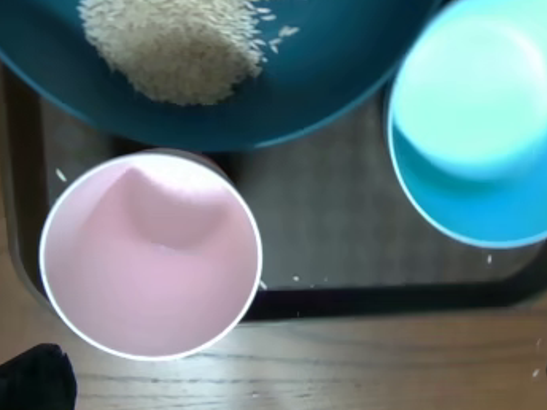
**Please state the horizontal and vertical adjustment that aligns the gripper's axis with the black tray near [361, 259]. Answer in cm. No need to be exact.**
To line the gripper up with the black tray near [361, 259] in its own frame, it should move 3 cm to the right and 9 cm down.

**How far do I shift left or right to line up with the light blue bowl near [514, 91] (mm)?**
It's 110 mm to the right.

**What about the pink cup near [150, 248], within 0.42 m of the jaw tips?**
Yes.

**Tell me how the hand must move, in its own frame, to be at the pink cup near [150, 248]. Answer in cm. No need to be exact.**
The hand-frame displacement from the fingertips to the pink cup near [150, 248] is 8 cm to the left, 7 cm down and 14 cm forward.

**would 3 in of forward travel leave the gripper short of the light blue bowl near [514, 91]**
Yes.

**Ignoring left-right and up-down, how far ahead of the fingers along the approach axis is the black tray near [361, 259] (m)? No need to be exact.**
Estimated 0.17 m.

